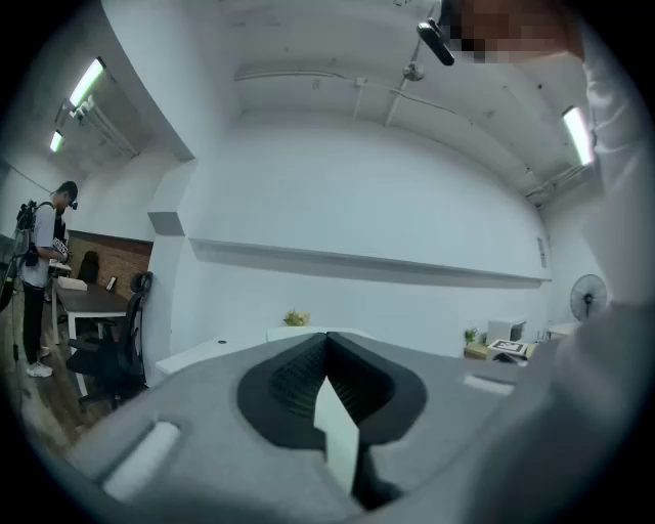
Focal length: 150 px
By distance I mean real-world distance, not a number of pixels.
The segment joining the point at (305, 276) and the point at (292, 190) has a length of 0.678 m.
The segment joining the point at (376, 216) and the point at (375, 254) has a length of 0.297 m.
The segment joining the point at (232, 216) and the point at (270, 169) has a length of 0.513 m.
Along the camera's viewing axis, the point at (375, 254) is 1.056 m out.
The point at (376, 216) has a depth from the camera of 1.113 m.
